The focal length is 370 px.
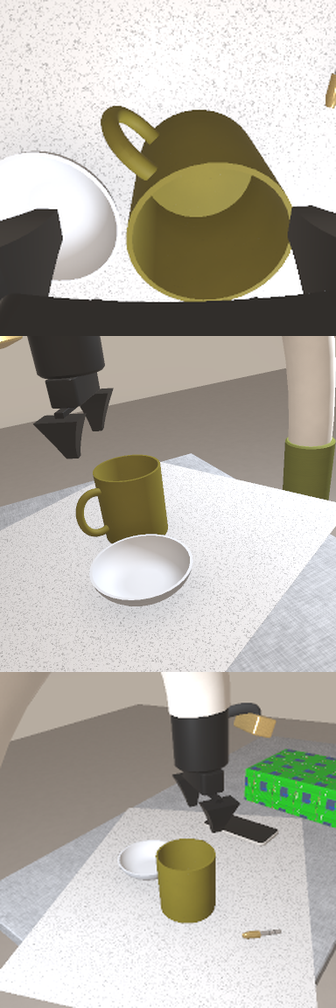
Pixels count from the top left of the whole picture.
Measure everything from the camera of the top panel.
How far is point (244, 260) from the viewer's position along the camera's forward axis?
0.218 meters

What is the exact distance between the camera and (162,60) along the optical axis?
0.239m

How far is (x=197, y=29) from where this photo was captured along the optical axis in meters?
0.231

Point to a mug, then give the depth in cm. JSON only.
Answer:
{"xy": [202, 211], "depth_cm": 28.1}

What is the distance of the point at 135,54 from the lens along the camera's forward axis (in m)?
0.238

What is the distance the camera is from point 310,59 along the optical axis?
0.783 ft

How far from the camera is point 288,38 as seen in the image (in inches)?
9.17

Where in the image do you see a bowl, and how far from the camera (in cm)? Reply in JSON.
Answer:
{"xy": [64, 193], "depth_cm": 27.5}
